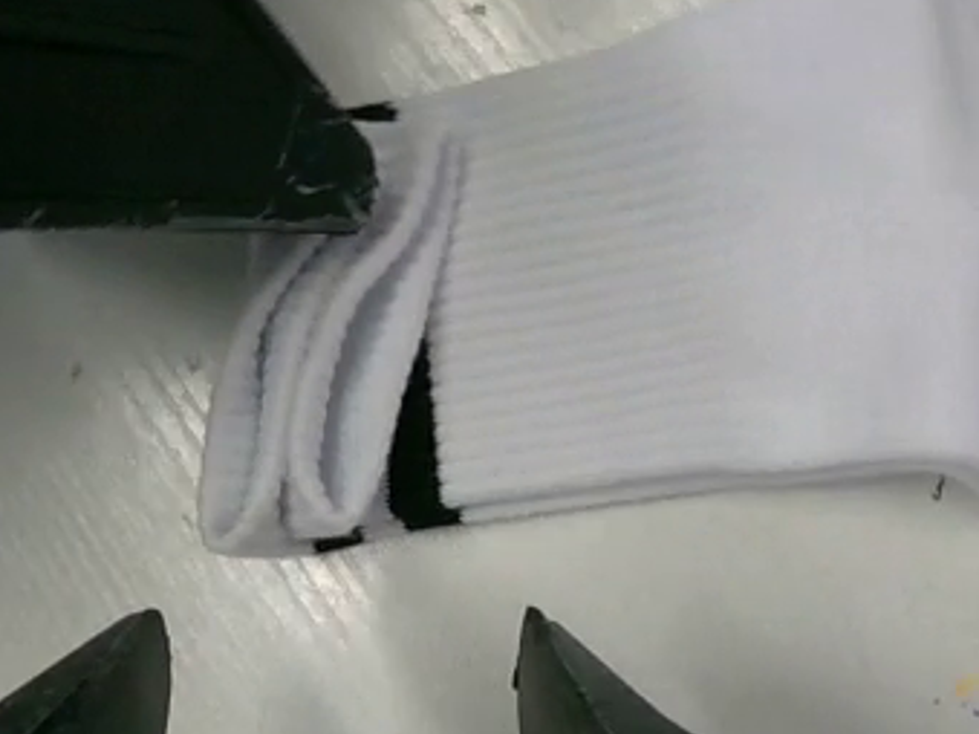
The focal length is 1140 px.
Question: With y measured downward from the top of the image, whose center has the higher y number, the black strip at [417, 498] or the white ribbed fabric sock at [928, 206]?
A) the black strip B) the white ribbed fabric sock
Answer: A

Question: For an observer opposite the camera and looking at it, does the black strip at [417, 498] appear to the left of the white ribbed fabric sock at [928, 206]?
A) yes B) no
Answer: B

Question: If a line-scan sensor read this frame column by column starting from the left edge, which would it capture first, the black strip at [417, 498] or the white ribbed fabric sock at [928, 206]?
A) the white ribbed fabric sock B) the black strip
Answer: B

